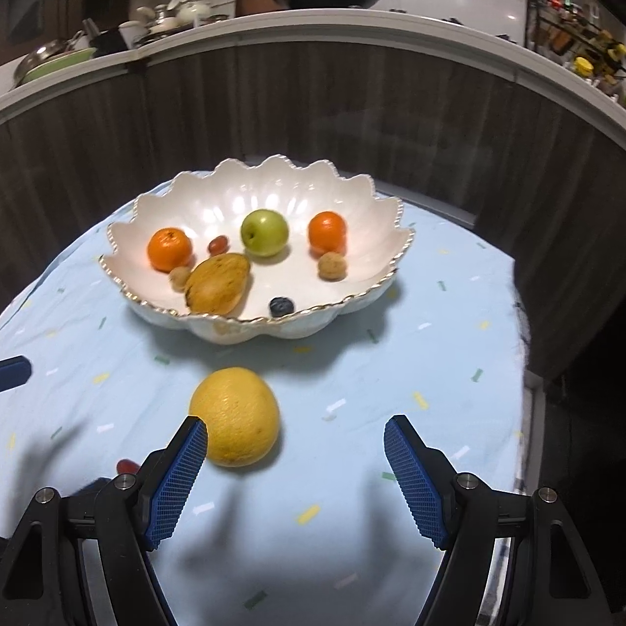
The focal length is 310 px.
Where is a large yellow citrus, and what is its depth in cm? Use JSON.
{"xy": [235, 416], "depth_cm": 15.1}
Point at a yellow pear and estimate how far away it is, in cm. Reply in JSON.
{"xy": [217, 283], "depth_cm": 22.7}
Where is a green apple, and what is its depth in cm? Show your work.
Position in the image: (264, 233)
Edge pixels: (239, 233), (289, 233)
Size in pixels = 289 - 239 = 50 px
Real size ~ 4.8 cm
Depth = focal length * real size / size in pixels = 310 * 4.8 / 50 = 29.8 cm
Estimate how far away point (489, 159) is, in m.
0.413
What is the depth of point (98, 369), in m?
0.221
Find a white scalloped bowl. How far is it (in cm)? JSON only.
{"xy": [143, 216], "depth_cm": 28.2}
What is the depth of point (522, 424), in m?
0.182
